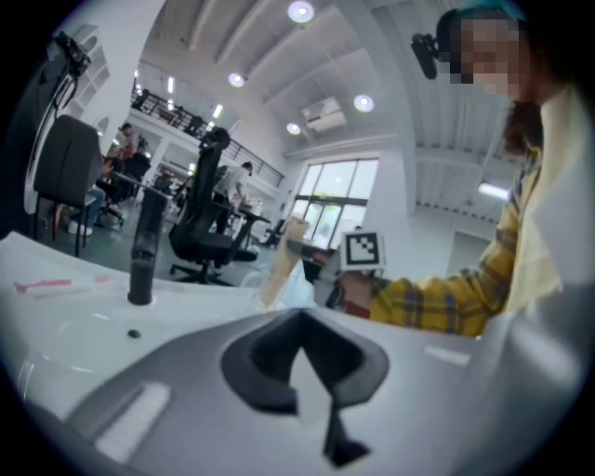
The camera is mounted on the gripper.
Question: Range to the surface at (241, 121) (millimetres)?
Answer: 4526 mm.

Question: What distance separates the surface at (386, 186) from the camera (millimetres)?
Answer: 3459 mm.

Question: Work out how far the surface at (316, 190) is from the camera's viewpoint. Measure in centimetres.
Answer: 543.8 cm.

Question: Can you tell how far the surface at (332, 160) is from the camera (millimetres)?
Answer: 5255 mm.

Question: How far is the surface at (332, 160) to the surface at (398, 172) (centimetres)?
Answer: 279.0 cm.

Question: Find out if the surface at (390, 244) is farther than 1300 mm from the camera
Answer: Yes.

